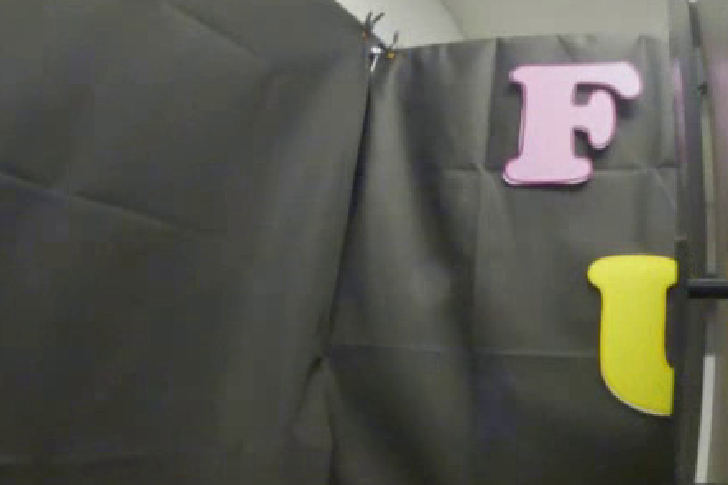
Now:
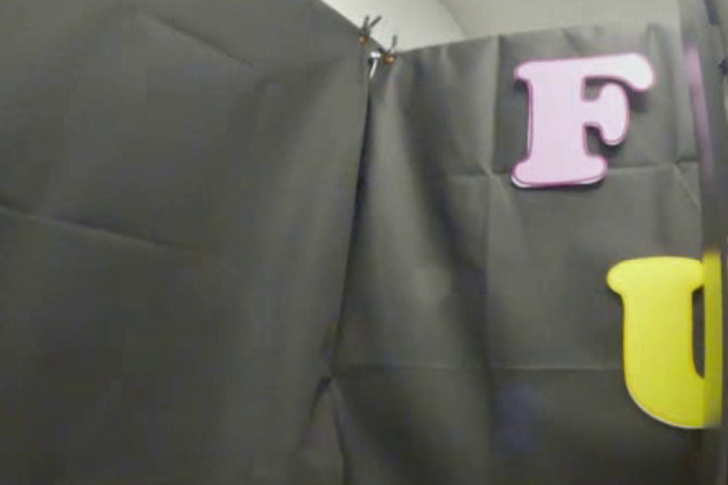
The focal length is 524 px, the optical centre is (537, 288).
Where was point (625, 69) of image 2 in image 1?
[614, 77]
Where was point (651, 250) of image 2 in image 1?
[630, 248]
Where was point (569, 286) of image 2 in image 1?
[552, 278]
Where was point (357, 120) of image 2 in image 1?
[357, 113]
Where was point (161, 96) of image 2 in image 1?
[178, 84]
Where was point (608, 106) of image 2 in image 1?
[597, 111]
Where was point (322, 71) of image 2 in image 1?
[327, 64]
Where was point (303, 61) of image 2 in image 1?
[310, 55]
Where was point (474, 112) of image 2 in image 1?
[469, 110]
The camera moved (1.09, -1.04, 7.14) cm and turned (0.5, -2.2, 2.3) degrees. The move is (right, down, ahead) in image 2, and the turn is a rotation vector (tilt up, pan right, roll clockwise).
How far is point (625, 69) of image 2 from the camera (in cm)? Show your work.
In image 1: (614, 77)
Lens distortion: too large to triangulate
Estimated depth: about 123.3 cm
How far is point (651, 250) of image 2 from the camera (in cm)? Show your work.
In image 1: (630, 248)
Lens distortion: small
Without the rotation = (630, 248) rotated by (-0.5, 2.2, -2.3) degrees = (649, 248)
Parallax in x = 649 - 651 = -2 px, too small to triangulate
Estimated depth: about 110.5 cm
